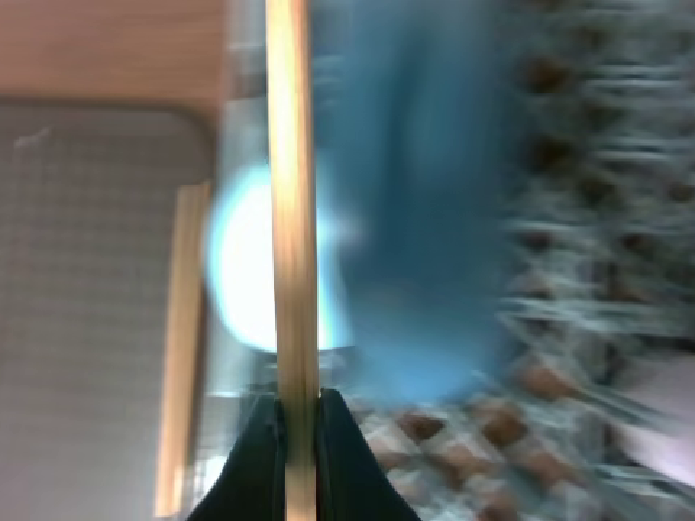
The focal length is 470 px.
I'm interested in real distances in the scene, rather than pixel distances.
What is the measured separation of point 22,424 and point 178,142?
0.807 ft

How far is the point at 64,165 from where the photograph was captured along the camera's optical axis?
13.73 inches

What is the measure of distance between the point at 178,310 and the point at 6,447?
171 mm

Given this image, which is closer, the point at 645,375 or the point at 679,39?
the point at 645,375

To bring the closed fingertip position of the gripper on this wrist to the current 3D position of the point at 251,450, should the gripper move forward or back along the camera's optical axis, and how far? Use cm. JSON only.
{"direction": "back", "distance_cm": 2.3}

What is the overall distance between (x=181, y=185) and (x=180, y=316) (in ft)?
0.321

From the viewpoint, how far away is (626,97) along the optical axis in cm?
33.5

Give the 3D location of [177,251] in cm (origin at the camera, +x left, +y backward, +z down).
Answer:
(12.7, -34.0, -0.7)

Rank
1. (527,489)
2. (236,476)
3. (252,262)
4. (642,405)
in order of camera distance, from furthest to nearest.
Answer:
(527,489) → (642,405) → (252,262) → (236,476)

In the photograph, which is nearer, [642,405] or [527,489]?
[642,405]

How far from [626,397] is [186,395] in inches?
11.38

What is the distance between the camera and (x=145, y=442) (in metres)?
0.330

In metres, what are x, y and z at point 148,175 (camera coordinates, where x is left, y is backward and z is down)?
(0.153, -0.346, -0.065)

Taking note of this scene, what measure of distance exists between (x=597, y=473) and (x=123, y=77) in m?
0.442

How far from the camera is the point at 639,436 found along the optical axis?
0.293 metres

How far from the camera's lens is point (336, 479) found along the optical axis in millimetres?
65

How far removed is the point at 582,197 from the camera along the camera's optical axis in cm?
33.1

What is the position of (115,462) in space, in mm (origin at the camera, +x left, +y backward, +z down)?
(171, -330, 149)

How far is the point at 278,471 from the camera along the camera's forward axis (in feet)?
0.238

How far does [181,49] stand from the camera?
1.170 feet

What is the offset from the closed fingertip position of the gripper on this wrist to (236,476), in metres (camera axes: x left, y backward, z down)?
(0.006, 0.030, -0.004)

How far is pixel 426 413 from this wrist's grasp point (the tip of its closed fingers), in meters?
0.250

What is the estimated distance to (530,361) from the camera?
1.068 feet

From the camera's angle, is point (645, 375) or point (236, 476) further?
point (645, 375)

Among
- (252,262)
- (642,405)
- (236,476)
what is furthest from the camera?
(642,405)

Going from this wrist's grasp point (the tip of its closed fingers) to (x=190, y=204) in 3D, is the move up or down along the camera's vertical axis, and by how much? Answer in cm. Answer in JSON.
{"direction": "up", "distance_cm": 7.6}

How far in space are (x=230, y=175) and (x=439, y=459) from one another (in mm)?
233
